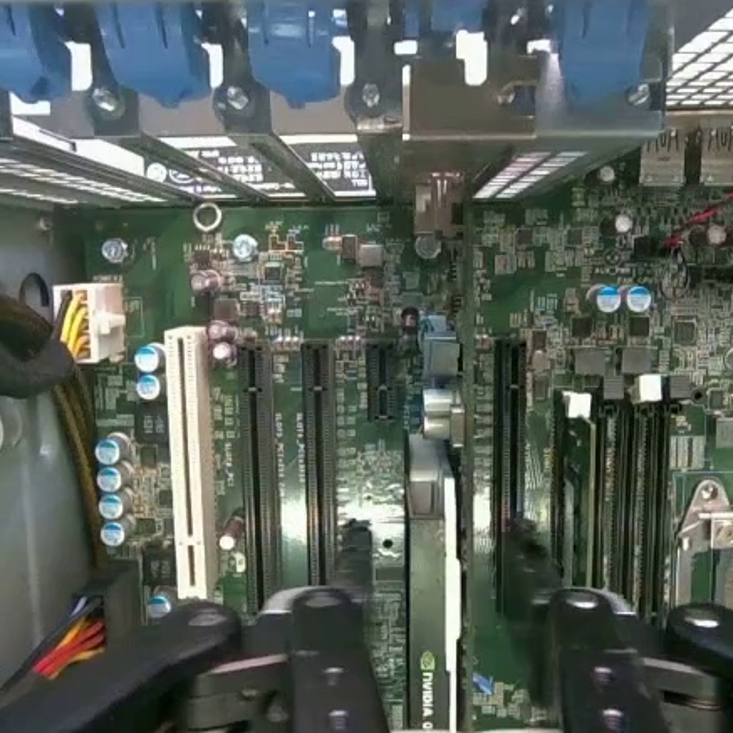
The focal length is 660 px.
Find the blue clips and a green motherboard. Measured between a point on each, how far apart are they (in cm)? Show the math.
Blue clips: at (296, 47), depth ≈ 8.8 cm
Green motherboard: at (705, 316), depth ≈ 21.3 cm
Gap across the image ≈ 11.7 cm
Depth gap = 21.3 − 8.8 = 12.5 cm
Distance = √(gap across the image² + depth gap²) = √(11.7² + 12.5²) = 17.1 cm
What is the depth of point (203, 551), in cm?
20.9
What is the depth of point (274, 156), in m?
0.125
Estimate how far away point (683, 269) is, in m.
0.210
